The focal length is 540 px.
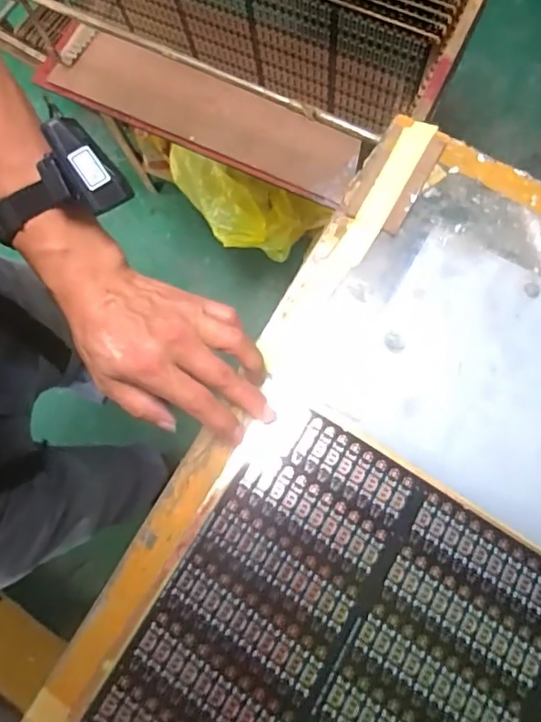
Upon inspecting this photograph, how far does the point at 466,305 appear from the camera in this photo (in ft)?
1.423

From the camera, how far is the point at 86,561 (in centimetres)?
130.4

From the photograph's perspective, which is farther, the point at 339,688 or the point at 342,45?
the point at 342,45

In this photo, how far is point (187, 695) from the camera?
1.297 feet

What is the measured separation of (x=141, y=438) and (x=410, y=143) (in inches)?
37.97

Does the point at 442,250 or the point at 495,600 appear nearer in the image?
the point at 495,600

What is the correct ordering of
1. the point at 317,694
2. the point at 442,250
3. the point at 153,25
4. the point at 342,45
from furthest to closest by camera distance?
the point at 153,25 > the point at 342,45 > the point at 442,250 > the point at 317,694

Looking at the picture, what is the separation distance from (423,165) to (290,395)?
227mm

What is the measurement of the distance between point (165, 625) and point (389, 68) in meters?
0.625

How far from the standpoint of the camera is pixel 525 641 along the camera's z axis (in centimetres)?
39.4

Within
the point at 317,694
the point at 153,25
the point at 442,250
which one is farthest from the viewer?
the point at 153,25

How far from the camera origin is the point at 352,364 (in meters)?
0.435

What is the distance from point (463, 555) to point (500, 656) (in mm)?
60

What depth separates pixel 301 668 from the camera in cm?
39.5

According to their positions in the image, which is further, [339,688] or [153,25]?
[153,25]

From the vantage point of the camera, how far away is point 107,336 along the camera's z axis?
1.274ft

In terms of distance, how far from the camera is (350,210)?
442 mm

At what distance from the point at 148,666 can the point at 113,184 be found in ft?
1.044

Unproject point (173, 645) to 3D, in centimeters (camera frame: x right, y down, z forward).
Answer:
(-6.2, 17.9, 40.0)

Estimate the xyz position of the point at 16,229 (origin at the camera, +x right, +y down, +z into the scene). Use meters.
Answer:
(-0.177, -0.095, 0.374)

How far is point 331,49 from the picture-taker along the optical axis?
0.640m

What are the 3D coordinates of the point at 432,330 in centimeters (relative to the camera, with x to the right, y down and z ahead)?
(13.0, -2.8, 43.3)
